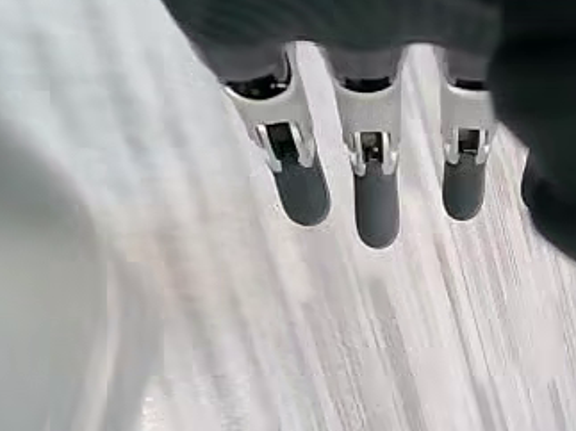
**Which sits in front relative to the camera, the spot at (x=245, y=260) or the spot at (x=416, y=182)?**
spot at (x=245, y=260)

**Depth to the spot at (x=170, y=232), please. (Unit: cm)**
57.0

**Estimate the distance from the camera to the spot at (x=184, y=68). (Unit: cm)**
59.9

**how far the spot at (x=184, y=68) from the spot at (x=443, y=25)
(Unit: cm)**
54.3

